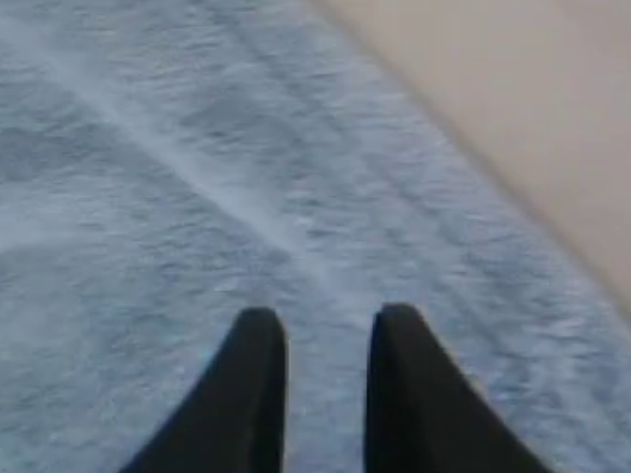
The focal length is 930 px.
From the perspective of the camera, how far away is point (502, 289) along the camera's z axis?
0.169 metres

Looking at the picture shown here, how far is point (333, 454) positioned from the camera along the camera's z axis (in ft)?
0.577

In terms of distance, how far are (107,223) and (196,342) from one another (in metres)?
0.031

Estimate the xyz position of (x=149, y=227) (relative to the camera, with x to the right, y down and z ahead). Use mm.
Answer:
(-33, -2, 188)

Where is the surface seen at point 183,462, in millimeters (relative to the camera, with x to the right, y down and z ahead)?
(-11, 19, 84)

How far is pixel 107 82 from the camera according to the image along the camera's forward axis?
0.630 feet

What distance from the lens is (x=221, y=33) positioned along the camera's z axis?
18.5cm

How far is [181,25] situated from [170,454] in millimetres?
121

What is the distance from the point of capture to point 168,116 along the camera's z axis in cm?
18.8

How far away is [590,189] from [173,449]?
10.7cm

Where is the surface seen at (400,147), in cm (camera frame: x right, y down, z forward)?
(1.6, -1.7, 17.6)

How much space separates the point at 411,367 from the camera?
0.101 metres

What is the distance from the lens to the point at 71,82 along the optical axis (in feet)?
0.638

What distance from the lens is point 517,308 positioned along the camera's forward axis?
6.61 inches

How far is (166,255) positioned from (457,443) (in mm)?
109

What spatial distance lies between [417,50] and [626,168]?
1.75 inches

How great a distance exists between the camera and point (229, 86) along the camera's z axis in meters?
0.184

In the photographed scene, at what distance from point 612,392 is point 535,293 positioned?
0.020 metres
